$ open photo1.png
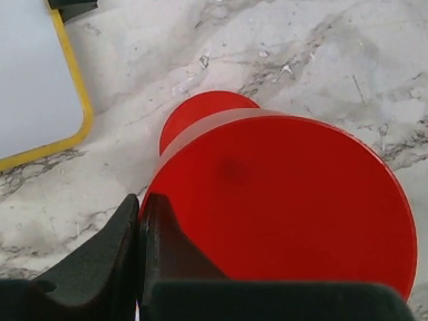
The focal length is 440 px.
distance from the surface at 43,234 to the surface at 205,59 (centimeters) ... 16.4
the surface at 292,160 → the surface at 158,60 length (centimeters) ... 16.2
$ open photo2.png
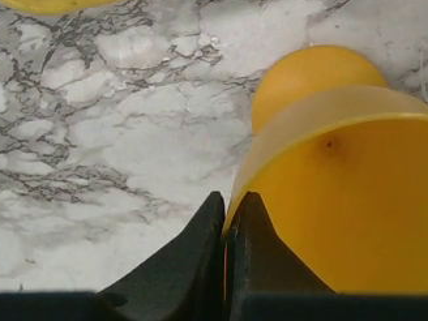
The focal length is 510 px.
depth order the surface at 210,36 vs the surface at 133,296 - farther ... surface at 210,36
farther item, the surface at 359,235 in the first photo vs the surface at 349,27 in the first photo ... surface at 349,27 in the first photo
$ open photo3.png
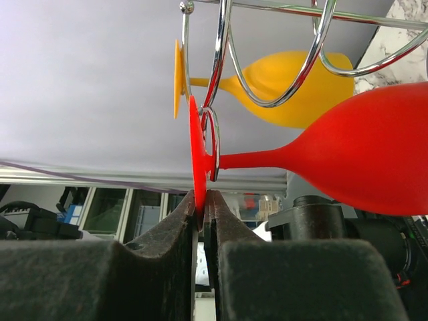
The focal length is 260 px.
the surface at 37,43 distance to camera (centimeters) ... 39.3
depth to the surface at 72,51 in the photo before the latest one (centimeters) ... 28.6
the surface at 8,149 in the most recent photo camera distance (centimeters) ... 56.6
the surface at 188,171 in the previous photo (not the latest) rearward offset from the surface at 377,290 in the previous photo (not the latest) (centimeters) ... 12.4
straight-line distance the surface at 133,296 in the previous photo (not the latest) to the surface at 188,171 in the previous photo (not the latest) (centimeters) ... 21.6
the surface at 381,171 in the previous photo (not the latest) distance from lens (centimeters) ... 18.7
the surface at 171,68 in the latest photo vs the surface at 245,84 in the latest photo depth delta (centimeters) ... 19.4
